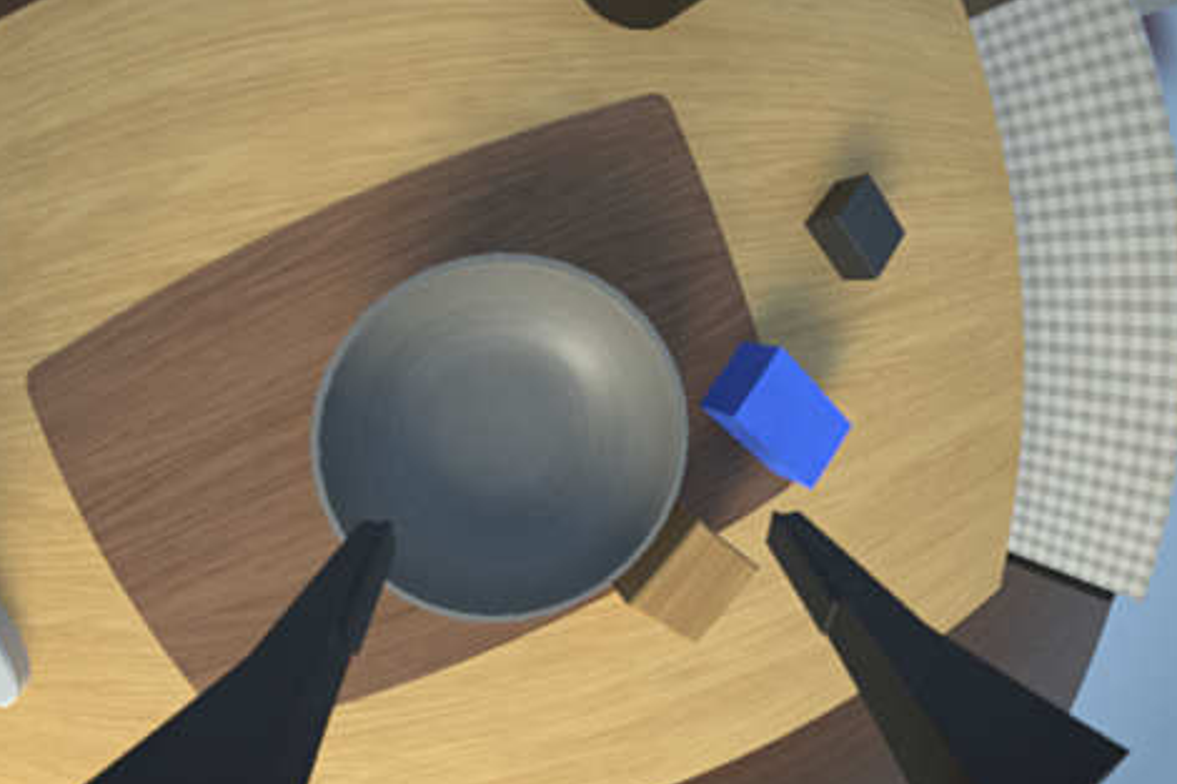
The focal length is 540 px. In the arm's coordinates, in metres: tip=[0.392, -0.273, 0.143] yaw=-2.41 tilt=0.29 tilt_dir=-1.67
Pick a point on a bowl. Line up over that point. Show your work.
Bowl: at (502, 434)
Spot straight below the gripper: (501, 421)
Offset right in the image ≈ 0.000 m
Offset up in the image ≈ -0.006 m
Image right, in the arm's axes = (cos(yaw), sin(yaw)) = (cos(-2.41), sin(-2.41)) = (-0.744, -0.668)
Image up, in the arm's axes = (-sin(yaw), cos(yaw)) = (0.668, -0.744)
Move = offset right * image right + offset up * image up = 0.000 * (-0.744, -0.668) + (-0.006) * (0.668, -0.744) = (-0.004, 0.004) m
New position = tip + move = (0.392, -0.273) + (-0.004, 0.004) = (0.388, -0.269) m
Length of the move = sqrt((-0.004)^2 + 0.004^2) = 0.006 m
Lined up to begin with (within 0.02 m)? 0.006 < 0.02, so yes
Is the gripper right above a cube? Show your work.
Cube: at (684, 577)
Spot straight below the gripper: (501, 421)
Offset right in the image ≈ 0.066 m
Offset up in the image ≈ -0.061 m
Image right, in the arm's axes = (cos(yaw), sin(yaw)) = (cos(-2.41), sin(-2.41)) = (-0.744, -0.668)
Image up, in the arm's axes = (-sin(yaw), cos(yaw)) = (0.668, -0.744)
Move = offset right * image right + offset up * image up = 0.066 * (-0.744, -0.668) + (-0.061) * (0.668, -0.744) = (-0.090, 0.001) m
New position = tip + move = (0.392, -0.273) + (-0.090, 0.001) = (0.302, -0.272) m
Length of the move = sqrt((-0.090)^2 + 0.001^2) = 0.090 m
Lined up (within 0.02 m)? 0.090 >= 0.02, so no
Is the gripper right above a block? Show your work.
Block: at (777, 412)
Spot straight below the gripper: (501, 421)
Offset right in the image ≈ 0.116 m
Offset up in the image ≈ 0.002 m
Image right, in the arm's axes = (cos(yaw), sin(yaw)) = (cos(-2.41), sin(-2.41)) = (-0.744, -0.668)
Image up, in the arm's axes = (-sin(yaw), cos(yaw)) = (0.668, -0.744)
Move = offset right * image right + offset up * image up = 0.116 * (-0.744, -0.668) + 0.002 * (0.668, -0.744) = (-0.085, -0.079) m
New position = tip + move = (0.392, -0.273) + (-0.085, -0.079) = (0.307, -0.352) m
Length of the move = sqrt((-0.085)^2 + (-0.079)^2) = 0.116 m
Lined up (within 0.02 m)? 0.116 >= 0.02, so no
